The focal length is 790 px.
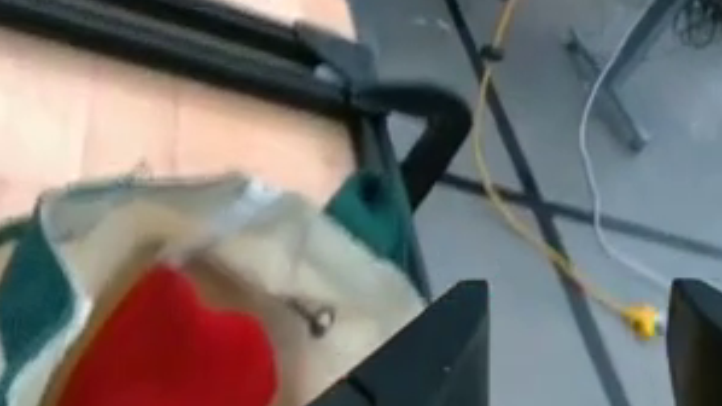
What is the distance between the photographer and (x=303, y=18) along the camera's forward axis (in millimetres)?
617

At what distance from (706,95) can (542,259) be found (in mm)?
2196

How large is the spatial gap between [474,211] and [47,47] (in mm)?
1722

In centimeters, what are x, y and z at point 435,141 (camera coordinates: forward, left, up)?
(56.9, -5.6, 4.5)

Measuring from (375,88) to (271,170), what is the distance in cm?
10.1

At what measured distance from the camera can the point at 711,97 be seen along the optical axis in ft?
12.333

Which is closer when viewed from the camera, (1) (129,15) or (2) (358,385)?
(2) (358,385)

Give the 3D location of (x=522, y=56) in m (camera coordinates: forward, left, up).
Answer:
(3.064, -0.652, 0.586)

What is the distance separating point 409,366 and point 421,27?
2811 mm

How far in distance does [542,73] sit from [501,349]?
1.577 metres

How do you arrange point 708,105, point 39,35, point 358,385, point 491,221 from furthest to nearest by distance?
point 708,105 > point 491,221 > point 39,35 > point 358,385

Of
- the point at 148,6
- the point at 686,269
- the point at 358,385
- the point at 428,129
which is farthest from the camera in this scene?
the point at 686,269

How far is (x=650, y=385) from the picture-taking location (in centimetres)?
190.1

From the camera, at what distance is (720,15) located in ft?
14.057

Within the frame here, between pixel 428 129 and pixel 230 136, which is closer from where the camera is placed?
pixel 230 136

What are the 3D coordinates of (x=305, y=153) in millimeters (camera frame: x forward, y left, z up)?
(508, 33, 32)

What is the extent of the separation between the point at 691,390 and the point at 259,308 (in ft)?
0.586

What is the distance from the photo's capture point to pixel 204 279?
250mm

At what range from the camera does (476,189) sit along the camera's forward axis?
2211 mm

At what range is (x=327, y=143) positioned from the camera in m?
0.527

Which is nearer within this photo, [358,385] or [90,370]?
[358,385]

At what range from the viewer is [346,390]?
0.243 feet

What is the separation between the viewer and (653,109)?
3298 mm
